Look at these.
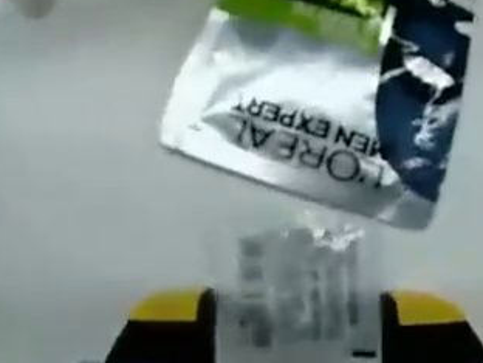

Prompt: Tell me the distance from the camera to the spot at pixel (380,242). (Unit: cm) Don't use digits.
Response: Thirteen centimetres.

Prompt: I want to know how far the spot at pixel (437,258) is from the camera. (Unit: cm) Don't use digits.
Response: Twelve centimetres.

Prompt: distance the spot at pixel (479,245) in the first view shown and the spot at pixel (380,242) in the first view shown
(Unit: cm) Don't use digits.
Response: Five centimetres.

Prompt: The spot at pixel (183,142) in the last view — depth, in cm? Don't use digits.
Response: Fourteen centimetres.

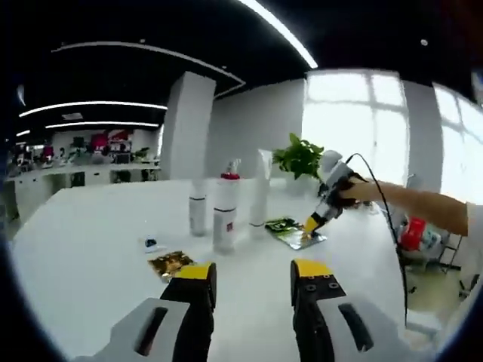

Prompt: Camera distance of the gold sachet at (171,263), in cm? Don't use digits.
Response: Twenty-one centimetres.

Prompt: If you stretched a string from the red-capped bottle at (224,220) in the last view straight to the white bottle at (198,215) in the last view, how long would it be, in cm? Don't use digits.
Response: Eight centimetres.

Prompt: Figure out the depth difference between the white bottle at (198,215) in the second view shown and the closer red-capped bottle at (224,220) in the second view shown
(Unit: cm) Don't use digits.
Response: Five centimetres.

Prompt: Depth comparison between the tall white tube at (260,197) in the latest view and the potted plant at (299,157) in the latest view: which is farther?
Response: The potted plant.

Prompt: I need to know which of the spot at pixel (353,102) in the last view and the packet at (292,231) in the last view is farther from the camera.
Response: The spot at pixel (353,102) in the last view.

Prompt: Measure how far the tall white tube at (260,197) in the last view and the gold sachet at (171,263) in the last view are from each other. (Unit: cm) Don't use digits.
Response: Twenty-one centimetres.

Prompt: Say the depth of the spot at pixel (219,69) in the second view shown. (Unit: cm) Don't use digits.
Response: Two hundred twenty-seven centimetres.

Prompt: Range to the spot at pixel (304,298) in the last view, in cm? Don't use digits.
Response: Six centimetres.

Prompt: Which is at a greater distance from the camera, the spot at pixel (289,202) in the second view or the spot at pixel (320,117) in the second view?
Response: The spot at pixel (320,117) in the second view.

